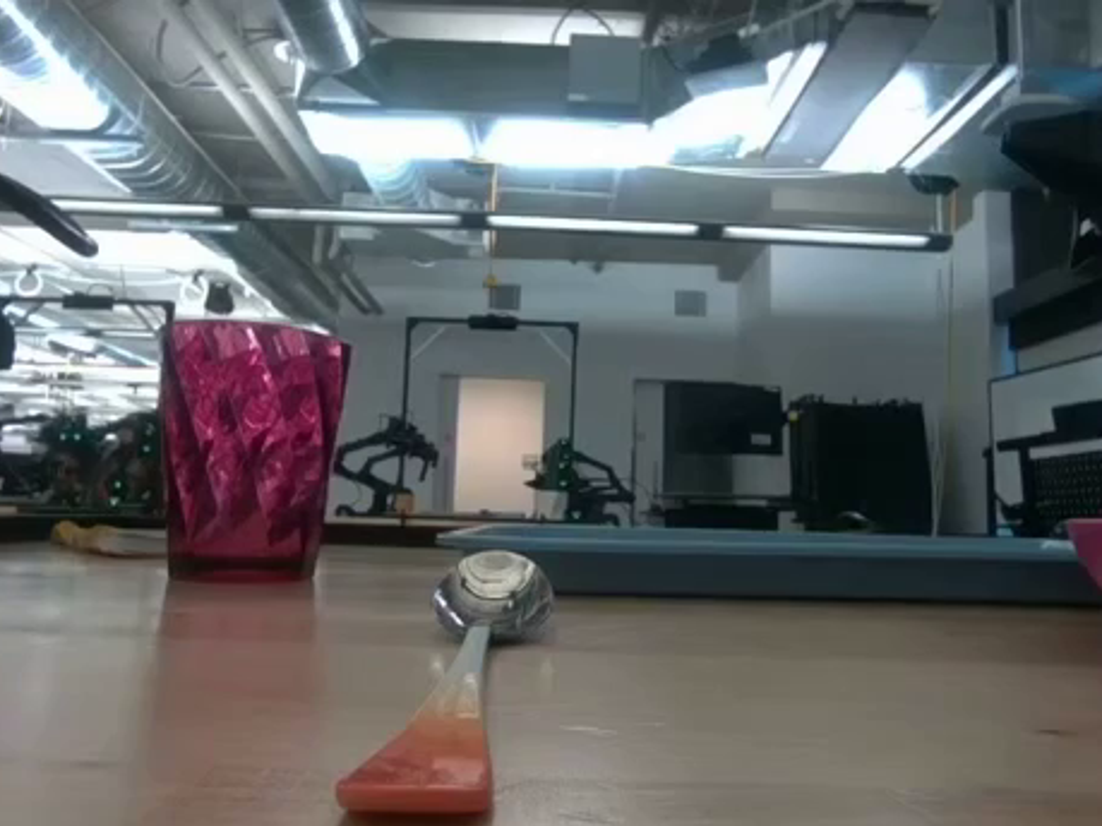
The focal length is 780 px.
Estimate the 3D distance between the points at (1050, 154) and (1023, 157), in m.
0.014
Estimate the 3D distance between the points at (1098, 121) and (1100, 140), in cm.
1.0
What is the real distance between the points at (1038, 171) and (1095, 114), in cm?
3.4
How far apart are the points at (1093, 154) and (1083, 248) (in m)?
0.114
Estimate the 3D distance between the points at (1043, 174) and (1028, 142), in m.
0.022
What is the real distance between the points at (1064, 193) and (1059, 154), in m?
0.029
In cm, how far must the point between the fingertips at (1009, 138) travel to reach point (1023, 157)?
1.2
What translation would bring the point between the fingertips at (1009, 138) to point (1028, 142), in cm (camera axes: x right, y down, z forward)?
0.4, 0.6, -1.0
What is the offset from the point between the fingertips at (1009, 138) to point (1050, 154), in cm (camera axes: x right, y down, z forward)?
1.4, 1.3, -1.1
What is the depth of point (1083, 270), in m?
0.456
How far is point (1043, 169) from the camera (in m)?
0.400
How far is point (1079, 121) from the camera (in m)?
0.384
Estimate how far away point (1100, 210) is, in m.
0.404
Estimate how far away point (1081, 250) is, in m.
0.473
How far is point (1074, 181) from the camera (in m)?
0.399
